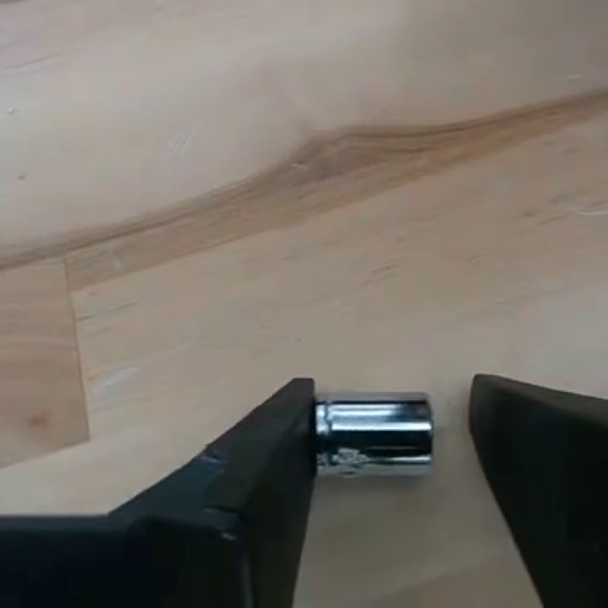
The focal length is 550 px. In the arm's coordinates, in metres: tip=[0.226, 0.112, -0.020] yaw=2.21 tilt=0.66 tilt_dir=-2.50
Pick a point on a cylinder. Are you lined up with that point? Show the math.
Cylinder: pixel (375, 424)
Where the gripper would land, going straight down: (394, 404)
Offset right in the image ≈ -0.005 m
Offset up in the image ≈ -0.005 m
Image right, in the arm's axes = (cos(yaw), sin(yaw)) = (cos(2.21), sin(2.21)) = (-0.597, 0.803)
Image up, in the arm's axes = (-sin(yaw), cos(yaw)) = (-0.803, -0.597)
Move = offset right × image right + offset up × image up = -0.005 × (-0.597, 0.803) + (-0.005) × (-0.803, -0.597) = (0.007, -0.001) m
Goal = tip + move = (0.226, 0.112) + (0.007, -0.001) = (0.233, 0.111) m
Distance to move = √(0.007² + (-0.001)²) = 0.007 m
Lined up (within 0.02 m)? 0.007 < 0.02, so yes
